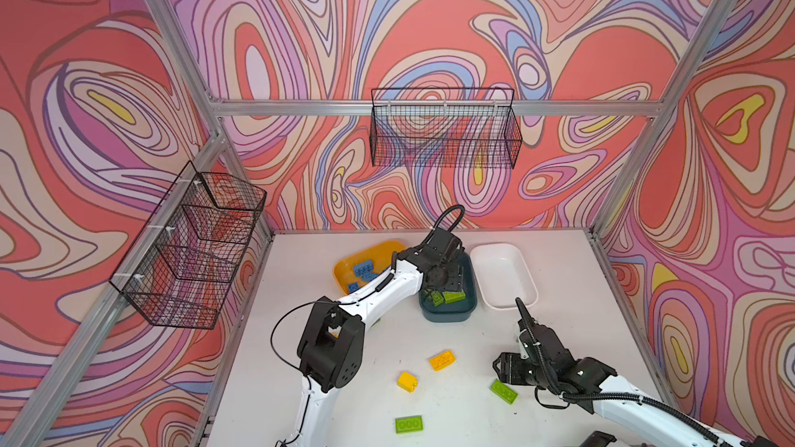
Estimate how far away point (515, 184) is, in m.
1.156
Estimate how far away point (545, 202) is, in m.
1.208
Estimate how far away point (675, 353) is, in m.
0.907
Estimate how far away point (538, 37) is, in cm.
84.1
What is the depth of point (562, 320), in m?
1.013
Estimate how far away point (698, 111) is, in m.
0.837
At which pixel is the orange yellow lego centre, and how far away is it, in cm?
(438, 362), 91.6 cm
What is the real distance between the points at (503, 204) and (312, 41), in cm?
75.2
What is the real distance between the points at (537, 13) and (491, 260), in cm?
66.6
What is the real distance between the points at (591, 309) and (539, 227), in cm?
38.4
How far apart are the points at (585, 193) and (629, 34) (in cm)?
47.3
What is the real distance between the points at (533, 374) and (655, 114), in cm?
79.5
